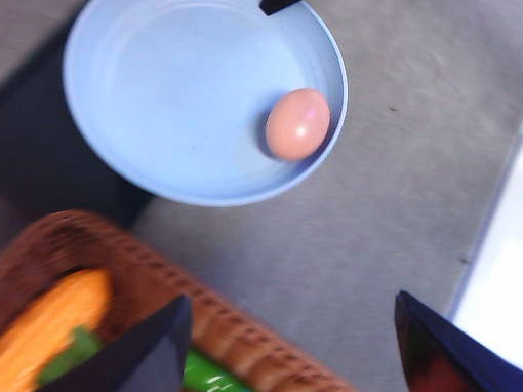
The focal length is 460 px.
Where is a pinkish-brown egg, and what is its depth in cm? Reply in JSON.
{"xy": [299, 117], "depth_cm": 32.8}
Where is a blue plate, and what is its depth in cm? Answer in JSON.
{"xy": [178, 68], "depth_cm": 36.5}
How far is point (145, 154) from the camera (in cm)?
34.5
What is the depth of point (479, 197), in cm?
46.1
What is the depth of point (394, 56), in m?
0.507
